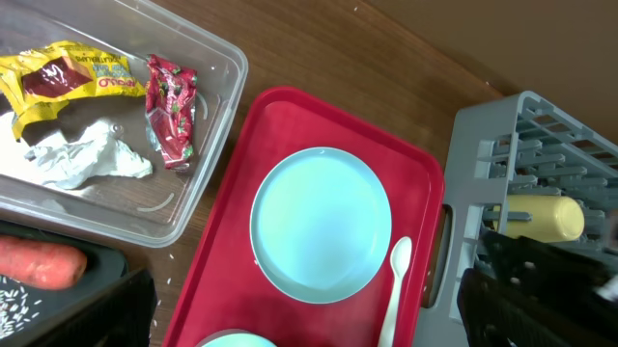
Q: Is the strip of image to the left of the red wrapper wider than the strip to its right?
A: no
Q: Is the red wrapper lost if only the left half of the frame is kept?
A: no
